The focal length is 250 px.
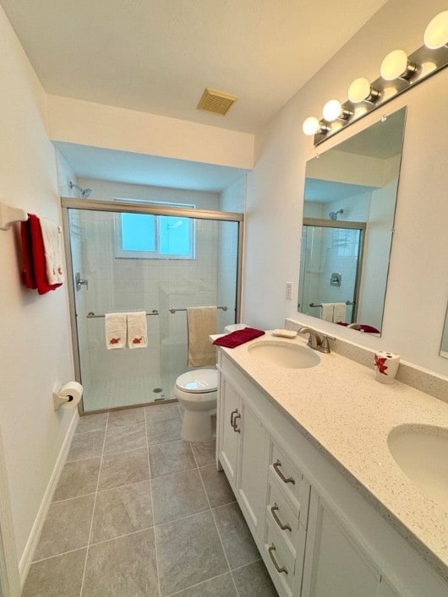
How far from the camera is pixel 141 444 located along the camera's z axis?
1874mm

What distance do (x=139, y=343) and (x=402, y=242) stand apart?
82.9 inches

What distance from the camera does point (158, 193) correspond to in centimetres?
282

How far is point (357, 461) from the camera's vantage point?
1.98 feet

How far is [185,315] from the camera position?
2.64 meters

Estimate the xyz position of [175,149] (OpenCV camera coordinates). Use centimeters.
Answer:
(-38, -115, 199)

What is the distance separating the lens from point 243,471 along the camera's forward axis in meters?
1.23

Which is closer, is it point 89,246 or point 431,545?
point 431,545

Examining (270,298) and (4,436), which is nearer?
(4,436)

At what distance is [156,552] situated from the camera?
45.7 inches

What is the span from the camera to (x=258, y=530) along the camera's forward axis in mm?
1090

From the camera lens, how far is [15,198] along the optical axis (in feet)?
3.82

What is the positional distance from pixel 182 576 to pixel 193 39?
2.49 metres

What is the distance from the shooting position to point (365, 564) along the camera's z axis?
57 cm

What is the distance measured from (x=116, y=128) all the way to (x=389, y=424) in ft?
7.55

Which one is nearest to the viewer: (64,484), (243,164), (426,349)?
(426,349)

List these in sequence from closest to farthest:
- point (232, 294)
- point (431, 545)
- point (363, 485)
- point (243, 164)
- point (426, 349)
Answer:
point (431, 545), point (363, 485), point (426, 349), point (243, 164), point (232, 294)

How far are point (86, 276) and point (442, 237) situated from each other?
2.54 meters

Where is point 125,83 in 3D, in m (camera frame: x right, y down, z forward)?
(-0.61, -1.32, 1.59)

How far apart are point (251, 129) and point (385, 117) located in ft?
4.15

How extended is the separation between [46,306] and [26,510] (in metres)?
1.01

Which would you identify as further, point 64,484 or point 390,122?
point 64,484

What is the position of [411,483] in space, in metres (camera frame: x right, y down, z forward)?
(0.41, 0.40, 0.55)
